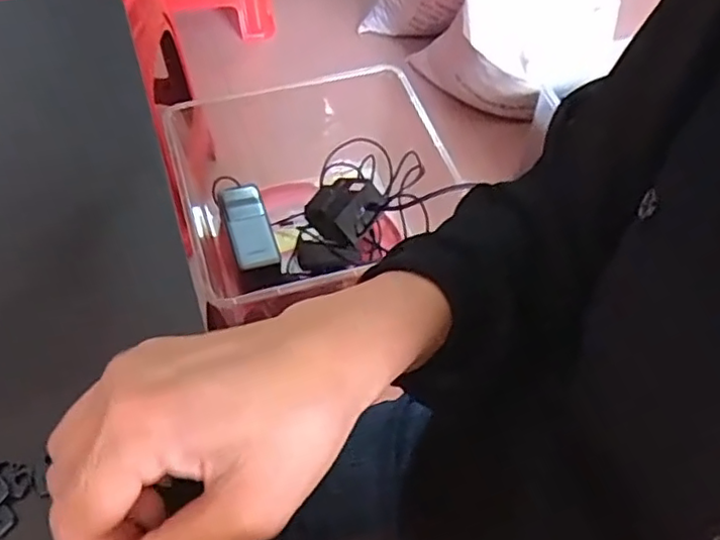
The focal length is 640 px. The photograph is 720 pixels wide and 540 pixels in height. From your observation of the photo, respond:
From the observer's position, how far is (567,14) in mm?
1317

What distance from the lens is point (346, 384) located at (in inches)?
8.77

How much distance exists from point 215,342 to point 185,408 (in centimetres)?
3.4

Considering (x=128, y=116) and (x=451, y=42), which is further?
(x=451, y=42)

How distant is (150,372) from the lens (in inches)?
7.84

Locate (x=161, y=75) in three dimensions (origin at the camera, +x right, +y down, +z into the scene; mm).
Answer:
(-394, -378, 1256)

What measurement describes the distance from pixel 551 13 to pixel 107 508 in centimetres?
131.1

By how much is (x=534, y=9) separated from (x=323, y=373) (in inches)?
47.87

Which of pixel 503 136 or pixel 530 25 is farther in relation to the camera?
pixel 503 136

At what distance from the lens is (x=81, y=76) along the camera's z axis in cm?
56.1

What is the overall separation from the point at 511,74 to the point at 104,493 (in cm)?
127.7

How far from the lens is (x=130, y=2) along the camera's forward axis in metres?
0.960

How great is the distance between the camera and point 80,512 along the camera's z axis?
0.185 metres

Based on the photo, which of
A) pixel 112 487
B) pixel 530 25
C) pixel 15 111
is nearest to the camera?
pixel 112 487

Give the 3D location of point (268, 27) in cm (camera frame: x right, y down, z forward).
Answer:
(-25.3, -63.7, 174.4)

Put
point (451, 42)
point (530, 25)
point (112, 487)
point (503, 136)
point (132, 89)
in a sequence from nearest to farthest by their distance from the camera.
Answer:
point (112, 487), point (132, 89), point (530, 25), point (451, 42), point (503, 136)

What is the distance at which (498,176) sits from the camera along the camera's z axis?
5.493ft

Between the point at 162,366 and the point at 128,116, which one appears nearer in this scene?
the point at 162,366

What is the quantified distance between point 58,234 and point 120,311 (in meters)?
0.157

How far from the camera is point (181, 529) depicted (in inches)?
7.92

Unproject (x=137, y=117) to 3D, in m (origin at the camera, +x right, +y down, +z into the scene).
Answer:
(-0.232, -0.156, 0.657)

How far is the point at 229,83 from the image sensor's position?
161.1 centimetres

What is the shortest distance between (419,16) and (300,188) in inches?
36.10
